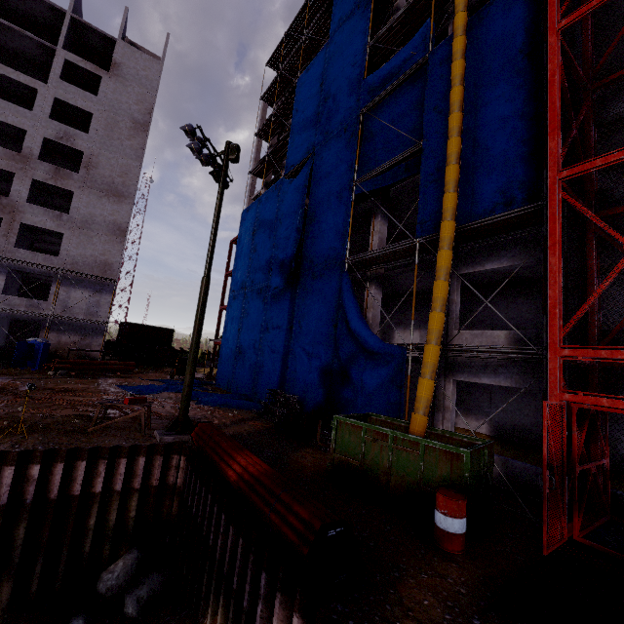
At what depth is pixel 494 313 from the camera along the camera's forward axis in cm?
1453

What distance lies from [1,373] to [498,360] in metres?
27.4

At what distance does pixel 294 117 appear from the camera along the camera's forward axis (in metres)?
22.9

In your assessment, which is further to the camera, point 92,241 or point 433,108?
point 92,241

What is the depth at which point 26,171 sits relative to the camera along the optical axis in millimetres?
26609

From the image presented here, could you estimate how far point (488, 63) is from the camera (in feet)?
34.0

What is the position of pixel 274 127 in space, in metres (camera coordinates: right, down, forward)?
(-3.50, -17.23, 29.09)

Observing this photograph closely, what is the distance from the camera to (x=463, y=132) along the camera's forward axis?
1071cm

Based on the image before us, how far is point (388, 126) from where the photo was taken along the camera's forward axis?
1477 centimetres

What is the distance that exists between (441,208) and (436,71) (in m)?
5.96

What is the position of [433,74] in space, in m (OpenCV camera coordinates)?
(4.80, -9.39, 12.34)

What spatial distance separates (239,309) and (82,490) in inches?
680

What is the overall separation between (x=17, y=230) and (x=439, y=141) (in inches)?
1288

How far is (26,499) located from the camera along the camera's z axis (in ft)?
26.4

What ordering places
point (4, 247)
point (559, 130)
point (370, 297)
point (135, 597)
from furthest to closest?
point (4, 247) > point (370, 297) > point (135, 597) > point (559, 130)

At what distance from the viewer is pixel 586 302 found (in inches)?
249

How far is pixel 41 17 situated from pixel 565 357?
159 ft

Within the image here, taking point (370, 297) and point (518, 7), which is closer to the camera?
point (518, 7)

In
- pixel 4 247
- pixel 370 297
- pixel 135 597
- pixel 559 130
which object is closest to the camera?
pixel 559 130

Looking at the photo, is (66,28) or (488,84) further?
(66,28)

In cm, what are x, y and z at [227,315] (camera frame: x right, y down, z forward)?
(-737, 30, 2727)

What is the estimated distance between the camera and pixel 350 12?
18781 mm

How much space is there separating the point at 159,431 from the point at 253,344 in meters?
11.2
